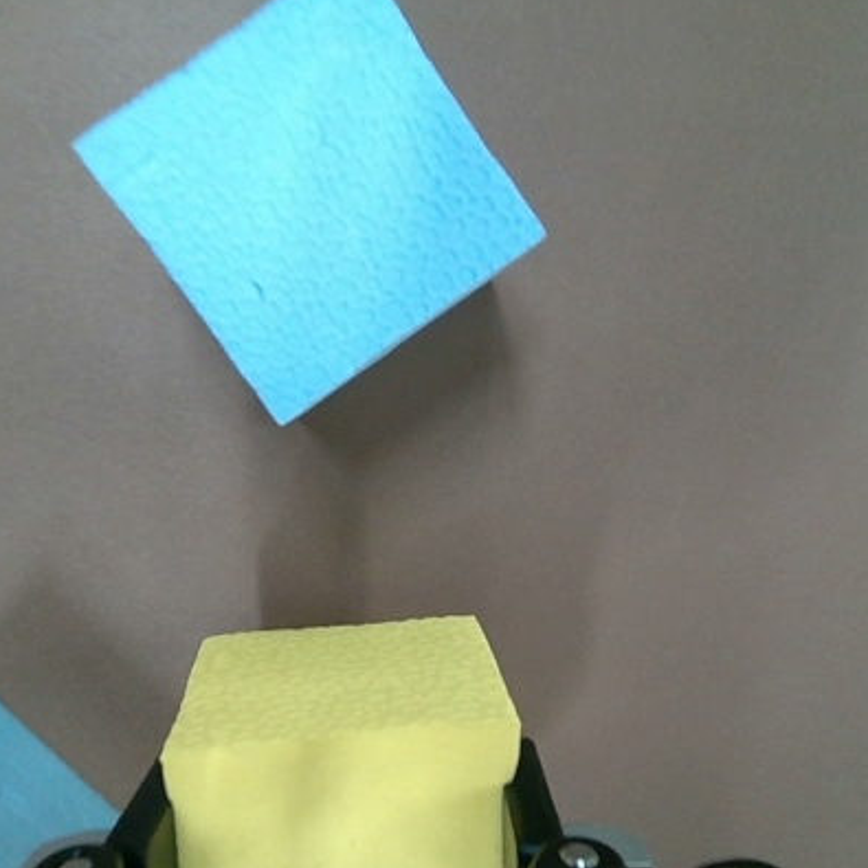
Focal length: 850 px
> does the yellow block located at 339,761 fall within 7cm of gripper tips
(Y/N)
Y
